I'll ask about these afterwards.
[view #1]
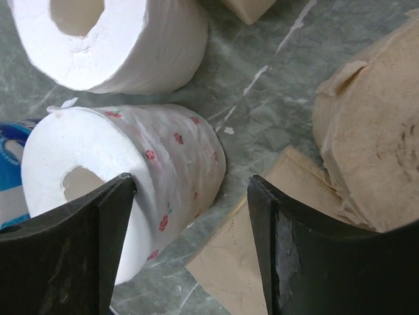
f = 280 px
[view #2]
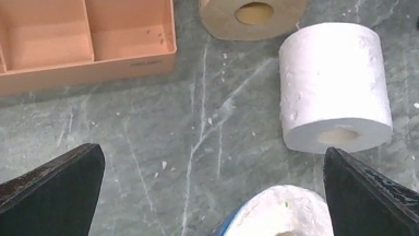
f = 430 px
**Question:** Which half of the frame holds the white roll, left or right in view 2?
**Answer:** right

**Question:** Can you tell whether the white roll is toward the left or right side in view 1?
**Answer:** left

